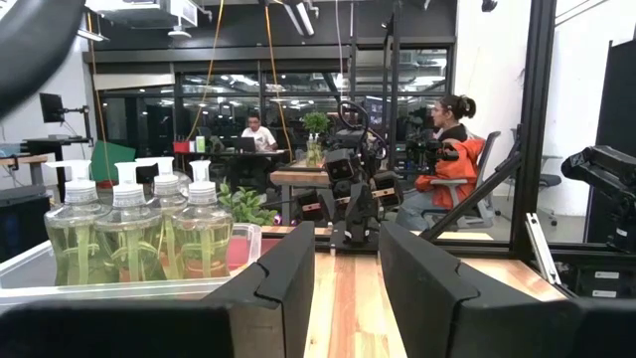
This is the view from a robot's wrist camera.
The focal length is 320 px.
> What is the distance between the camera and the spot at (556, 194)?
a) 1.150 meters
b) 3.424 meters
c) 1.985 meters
b)
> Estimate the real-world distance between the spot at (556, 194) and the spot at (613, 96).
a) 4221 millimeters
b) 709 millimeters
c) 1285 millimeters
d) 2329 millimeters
c)
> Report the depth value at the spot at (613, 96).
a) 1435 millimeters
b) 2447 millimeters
b)
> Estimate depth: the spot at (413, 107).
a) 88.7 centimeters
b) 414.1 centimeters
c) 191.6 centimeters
b)
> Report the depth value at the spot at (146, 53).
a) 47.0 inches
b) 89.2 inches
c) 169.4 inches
c)
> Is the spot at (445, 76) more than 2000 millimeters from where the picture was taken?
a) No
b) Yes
b)
